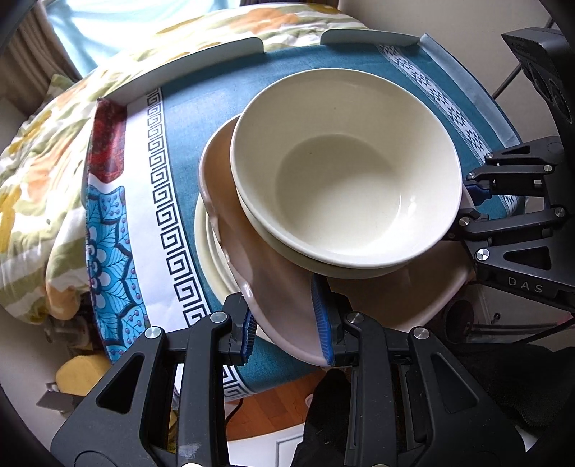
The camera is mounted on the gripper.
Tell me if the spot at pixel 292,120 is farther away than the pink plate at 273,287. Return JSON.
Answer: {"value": true}
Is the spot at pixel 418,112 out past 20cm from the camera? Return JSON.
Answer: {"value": false}
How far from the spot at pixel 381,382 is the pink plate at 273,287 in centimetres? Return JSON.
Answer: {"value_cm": 7.0}
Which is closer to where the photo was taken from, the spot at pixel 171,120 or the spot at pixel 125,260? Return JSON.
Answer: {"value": "spot at pixel 125,260"}
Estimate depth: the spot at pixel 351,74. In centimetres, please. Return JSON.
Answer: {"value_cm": 11.0}
